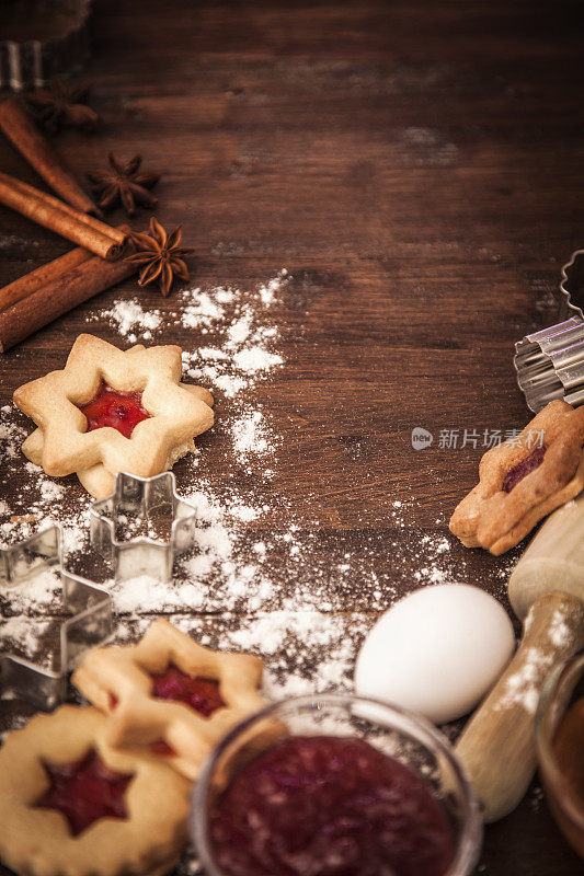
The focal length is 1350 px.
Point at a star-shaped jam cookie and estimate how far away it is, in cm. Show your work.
Pixel: (113, 414)
Opposite edges: (25, 440), (212, 399)
Size in the image = √((212 - 25)² + (440 - 399)²) = 191 px
Real size ≈ 6.8 cm
Distance = focal length · real size / size in the image = 1350 · 6.8 / 191 = 48.1 cm
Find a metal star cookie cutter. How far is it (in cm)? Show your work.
Pixel: (146, 510)
Opposite edges: (126, 579), (157, 474)
Size in the image = √((157 - 126)² + (579 - 474)²) = 109 px
Real size ≈ 3.7 cm
Distance = focal length · real size / size in the image = 1350 · 3.7 / 109 = 45.8 cm
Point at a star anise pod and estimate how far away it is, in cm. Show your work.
Pixel: (159, 256)
Opposite edges: (150, 219), (169, 291)
Size in the image = √((169 - 150)² + (291 - 219)²) = 74 px
Real size ≈ 3.0 cm
Distance = focal length · real size / size in the image = 1350 · 3.0 / 74 = 54.7 cm
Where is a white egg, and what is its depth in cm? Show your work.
Pixel: (436, 652)
Opposite edges: (356, 689), (507, 618)
Size in the image = √((507 - 356)² + (689 - 618)²) = 167 px
Real size ≈ 5.0 cm
Distance = focal length · real size / size in the image = 1350 · 5.0 / 167 = 40.4 cm
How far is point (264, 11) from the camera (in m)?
0.737
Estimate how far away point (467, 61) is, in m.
0.704
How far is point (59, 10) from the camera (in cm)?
67.4
